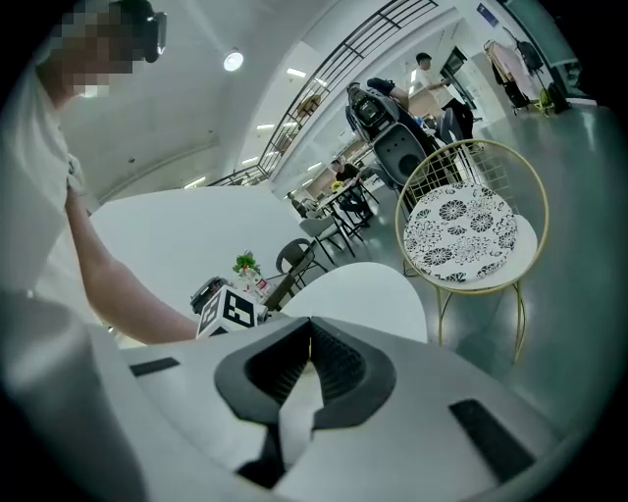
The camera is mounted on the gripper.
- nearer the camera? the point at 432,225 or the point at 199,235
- The point at 432,225 is closer.
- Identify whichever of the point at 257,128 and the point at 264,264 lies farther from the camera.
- The point at 257,128 sits farther back.
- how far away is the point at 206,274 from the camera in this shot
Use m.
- Roughly 2.14m.
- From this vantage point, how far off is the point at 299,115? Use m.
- About 3.72m from the camera.
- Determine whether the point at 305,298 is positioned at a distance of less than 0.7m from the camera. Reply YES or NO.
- YES
